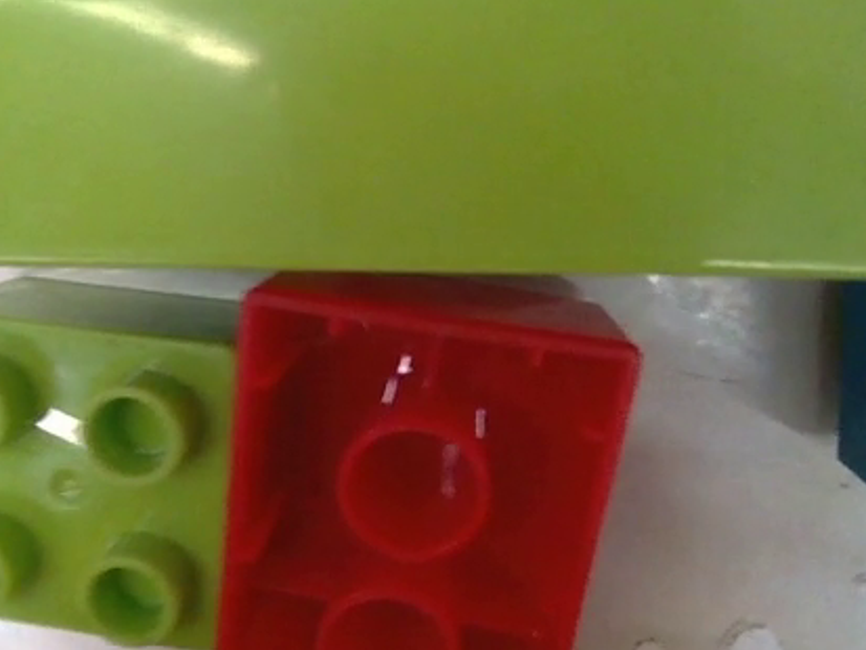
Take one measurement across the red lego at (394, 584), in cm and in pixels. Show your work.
True span: about 3.2 cm
Edges: (224, 571), (580, 599)
Span in the image = sqrt((580 - 224)^2 + (599 - 571)^2) = 357 px
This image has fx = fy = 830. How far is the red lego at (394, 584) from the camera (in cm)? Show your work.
Distance = focal length * true span / span in the image = 830 * 3.2 / 357 = 7.4 cm
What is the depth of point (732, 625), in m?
0.093
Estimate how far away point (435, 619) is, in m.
0.075
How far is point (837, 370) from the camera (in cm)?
8.4
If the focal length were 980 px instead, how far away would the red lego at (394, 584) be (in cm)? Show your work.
Distance = focal length * true span / span in the image = 980 * 3.2 / 357 = 8.8 cm
